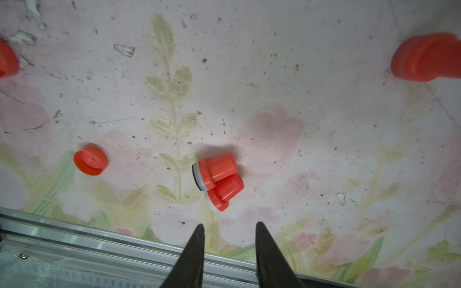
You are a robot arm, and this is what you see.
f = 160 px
Tool tip moves 4 in along its heading. Still short of the red cap at pixel (90, 158) afterwards? Answer yes or no. Answer: No
How far should the hand move laterally to line up with the red cap at pixel (90, 158)? Answer: Left: 5.2 in
